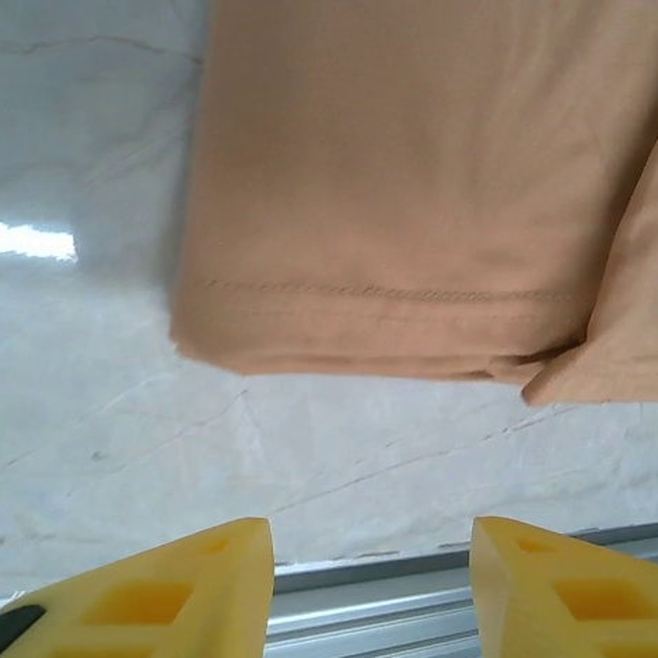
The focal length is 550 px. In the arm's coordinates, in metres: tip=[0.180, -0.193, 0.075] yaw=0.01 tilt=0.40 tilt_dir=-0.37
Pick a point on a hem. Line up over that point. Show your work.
Hem: at (375, 315)
Where the gripper would land: (282, 352)
Gap right in the picture ≈ 0.025 m
Gap up in the picture ≈ 0.006 m
Picture right, in the arm's axes = (cos(yaw), sin(yaw)) = (cos(0.01), sin(0.01)) = (1.000, 0.010)
Picture up, in the arm's axes = (-sin(yaw), cos(yaw)) = (-0.010, 1.000)
Move = gap right × picture right + gap up × picture up = 0.025 × (1.000, 0.010) + 0.006 × (-0.010, 1.000) = (0.025, 0.006) m
Target = tip + move = (0.180, -0.193) + (0.025, 0.006) = (0.205, -0.187) m
Length of the move = √(0.025² + 0.006²) = 0.026 m
Lined up already (within 0.02 m)? 0.026 ≥ 0.02, so no
